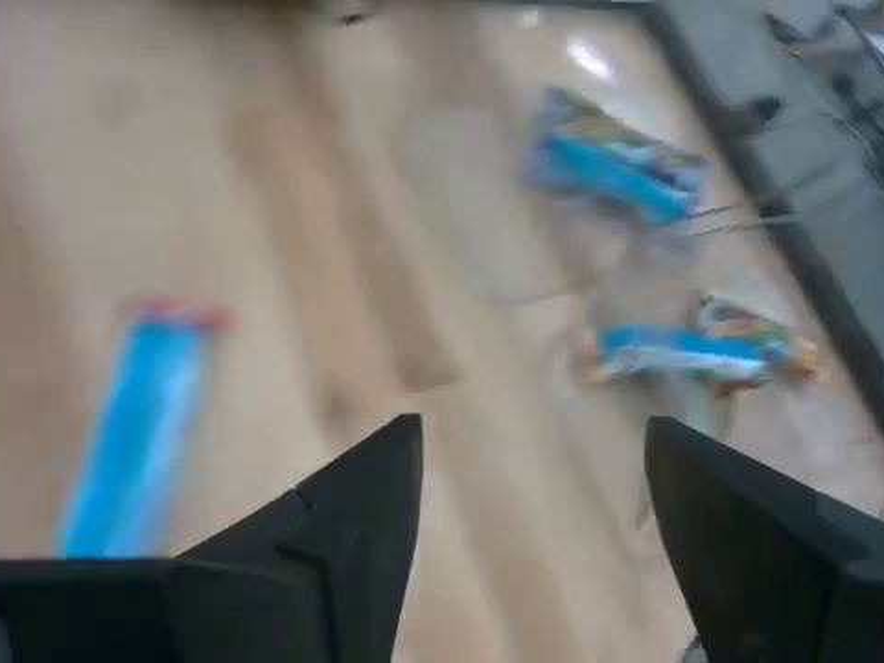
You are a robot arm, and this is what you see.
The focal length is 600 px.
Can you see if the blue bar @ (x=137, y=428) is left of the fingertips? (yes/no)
yes
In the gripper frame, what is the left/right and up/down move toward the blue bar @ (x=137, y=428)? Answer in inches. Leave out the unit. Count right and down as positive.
(-5.9, 2.5)
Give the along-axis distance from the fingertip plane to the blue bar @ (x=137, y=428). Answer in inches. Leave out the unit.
4.5
